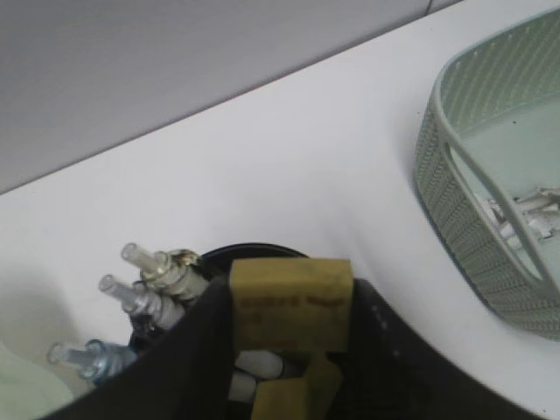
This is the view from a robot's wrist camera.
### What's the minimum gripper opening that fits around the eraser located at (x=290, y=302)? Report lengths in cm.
3.0

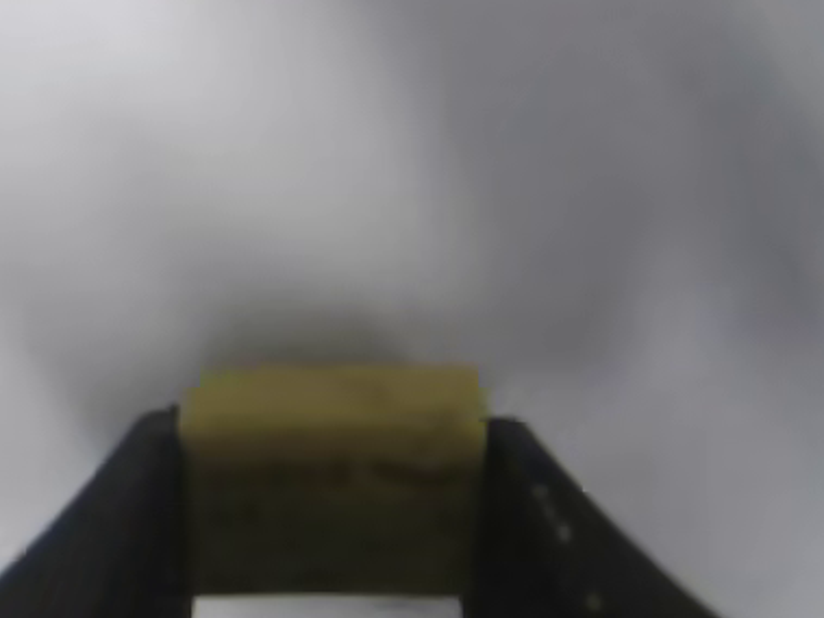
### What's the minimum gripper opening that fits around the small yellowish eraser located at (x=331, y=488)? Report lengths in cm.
2.9

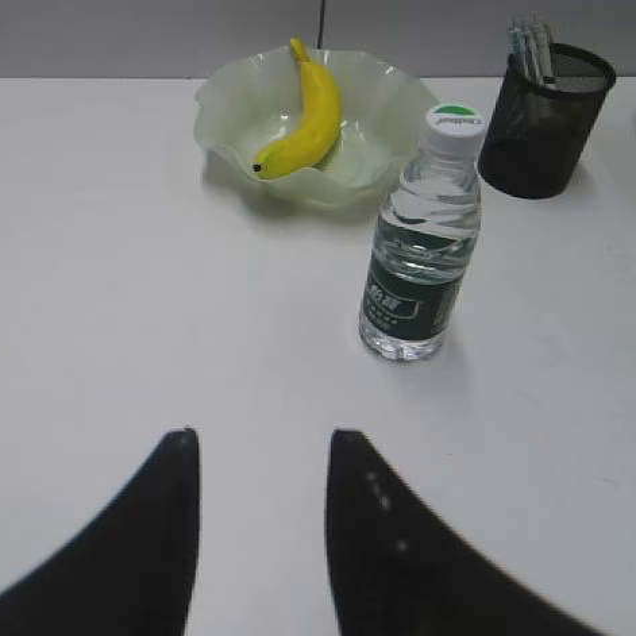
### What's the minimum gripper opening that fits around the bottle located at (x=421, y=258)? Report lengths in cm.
5.8

